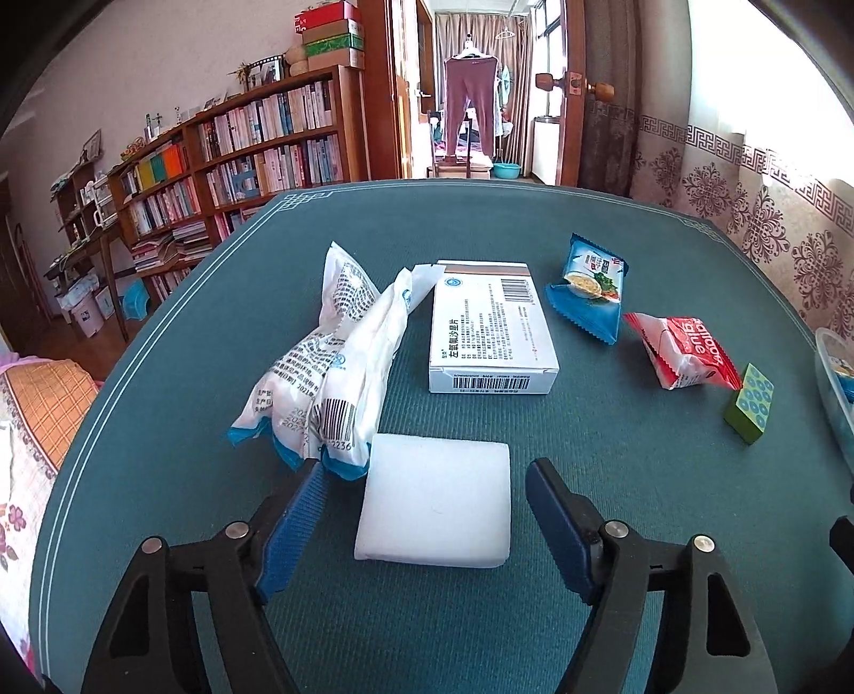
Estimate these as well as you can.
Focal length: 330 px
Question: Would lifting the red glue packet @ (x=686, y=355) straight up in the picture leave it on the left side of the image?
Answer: no

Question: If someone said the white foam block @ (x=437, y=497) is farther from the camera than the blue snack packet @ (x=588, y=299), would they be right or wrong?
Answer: wrong

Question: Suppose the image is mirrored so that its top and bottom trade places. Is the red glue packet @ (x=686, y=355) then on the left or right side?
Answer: right

